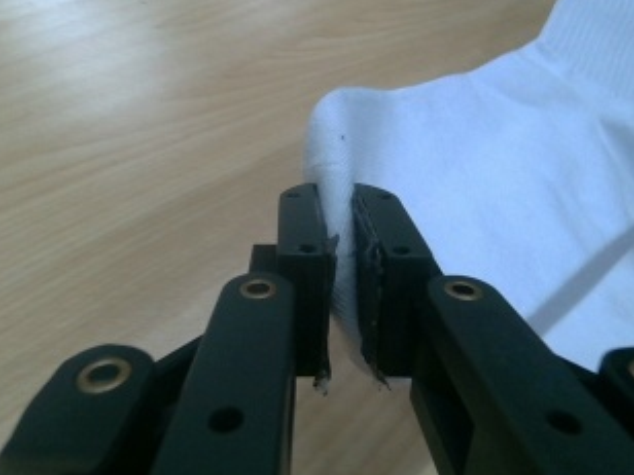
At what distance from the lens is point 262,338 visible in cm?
6.5

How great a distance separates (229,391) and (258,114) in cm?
17.7

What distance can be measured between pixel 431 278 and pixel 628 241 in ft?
0.477

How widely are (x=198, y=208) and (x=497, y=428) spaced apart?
14.8 centimetres

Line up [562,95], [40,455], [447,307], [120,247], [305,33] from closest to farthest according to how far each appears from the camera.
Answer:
[40,455]
[447,307]
[120,247]
[562,95]
[305,33]

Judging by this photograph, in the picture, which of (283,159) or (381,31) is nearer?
(283,159)

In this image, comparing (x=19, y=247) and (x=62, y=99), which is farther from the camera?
(x=62, y=99)

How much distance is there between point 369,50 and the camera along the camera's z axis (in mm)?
251

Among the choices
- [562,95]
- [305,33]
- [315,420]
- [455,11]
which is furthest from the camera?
[455,11]

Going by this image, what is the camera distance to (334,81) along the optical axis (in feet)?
0.763

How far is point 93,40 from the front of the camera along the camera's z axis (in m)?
0.229

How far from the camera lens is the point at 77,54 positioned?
0.222 meters

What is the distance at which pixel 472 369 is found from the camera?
0.200 feet

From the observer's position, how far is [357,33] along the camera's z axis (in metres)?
0.257

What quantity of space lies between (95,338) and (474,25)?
0.885ft

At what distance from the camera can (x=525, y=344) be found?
0.212 feet

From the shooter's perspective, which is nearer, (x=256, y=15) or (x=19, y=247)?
(x=19, y=247)

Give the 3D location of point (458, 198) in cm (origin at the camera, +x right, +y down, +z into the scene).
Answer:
(5.0, -1.4, 16.1)

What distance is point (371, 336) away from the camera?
0.091 metres

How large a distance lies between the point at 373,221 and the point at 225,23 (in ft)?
0.666

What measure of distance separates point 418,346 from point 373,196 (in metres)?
0.038

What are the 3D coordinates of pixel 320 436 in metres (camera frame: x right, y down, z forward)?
(0.001, 0.063, 0.141)

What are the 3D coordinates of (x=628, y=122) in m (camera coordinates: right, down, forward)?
(0.132, -0.049, 0.191)
